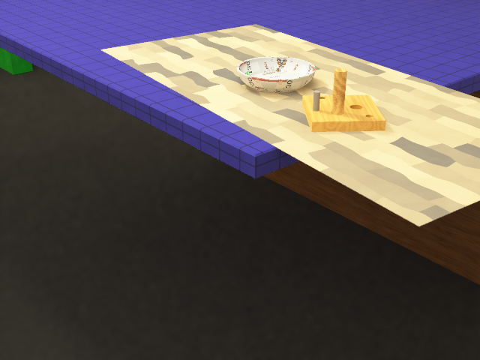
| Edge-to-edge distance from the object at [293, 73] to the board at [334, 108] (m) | 0.035 |
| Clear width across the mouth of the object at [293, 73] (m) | 0.101 |
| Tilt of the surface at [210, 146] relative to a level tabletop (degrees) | 90 |
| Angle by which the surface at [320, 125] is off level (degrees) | 89 |
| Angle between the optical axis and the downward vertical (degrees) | 63 |
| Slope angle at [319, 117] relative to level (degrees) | 0 |
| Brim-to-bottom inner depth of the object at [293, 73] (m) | 0.019 |
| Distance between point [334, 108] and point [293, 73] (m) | 0.183 |
